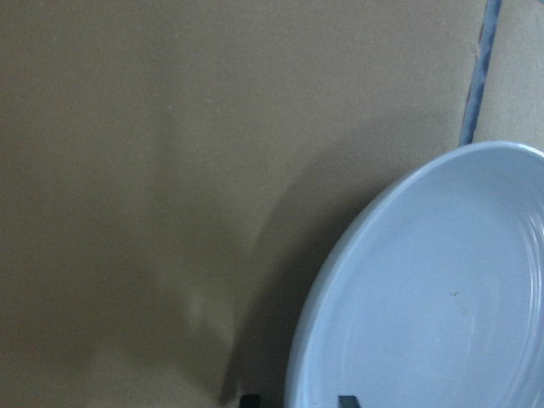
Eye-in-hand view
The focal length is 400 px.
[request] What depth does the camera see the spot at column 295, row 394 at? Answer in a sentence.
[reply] The distance from the camera to the spot at column 295, row 394 is 15.6 centimeters.
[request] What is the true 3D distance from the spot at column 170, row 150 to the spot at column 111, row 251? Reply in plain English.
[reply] Straight-line distance, the spot at column 170, row 150 to the spot at column 111, row 251: 3.8 centimeters.
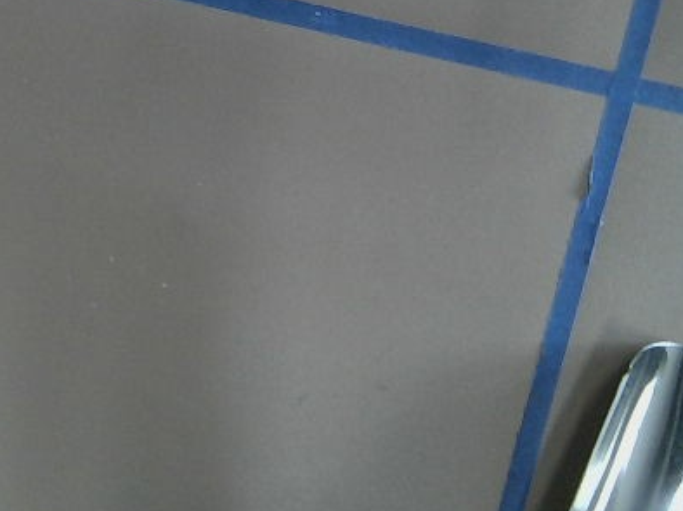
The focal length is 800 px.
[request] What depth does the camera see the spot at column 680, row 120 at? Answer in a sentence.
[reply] The distance from the camera to the spot at column 680, row 120 is 32.4 centimeters.
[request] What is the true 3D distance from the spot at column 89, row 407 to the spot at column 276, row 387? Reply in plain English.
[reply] Straight-line distance, the spot at column 89, row 407 to the spot at column 276, row 387: 7.6 centimeters.
